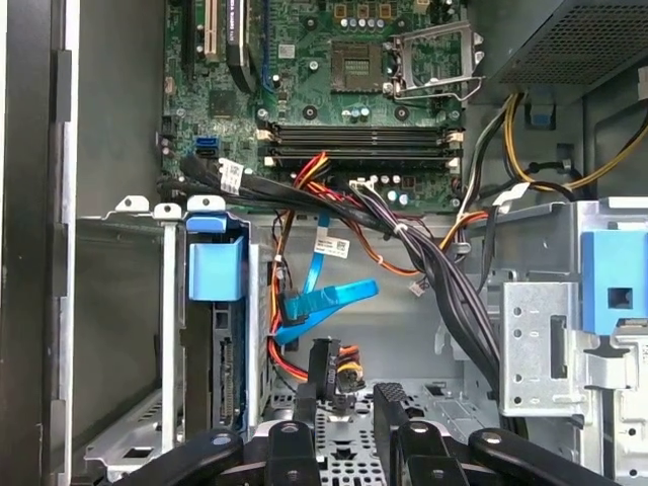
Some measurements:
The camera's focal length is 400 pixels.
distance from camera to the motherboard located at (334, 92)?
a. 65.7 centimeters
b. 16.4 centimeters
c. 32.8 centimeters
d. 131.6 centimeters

c. 32.8 centimeters

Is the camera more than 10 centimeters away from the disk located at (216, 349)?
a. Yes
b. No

a. Yes

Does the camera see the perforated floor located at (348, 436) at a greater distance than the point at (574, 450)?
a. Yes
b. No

a. Yes

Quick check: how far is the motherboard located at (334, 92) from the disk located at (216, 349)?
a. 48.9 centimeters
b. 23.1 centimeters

b. 23.1 centimeters

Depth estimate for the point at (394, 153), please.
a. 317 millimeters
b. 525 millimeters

a. 317 millimeters

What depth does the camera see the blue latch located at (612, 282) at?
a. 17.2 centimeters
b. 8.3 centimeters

a. 17.2 centimeters

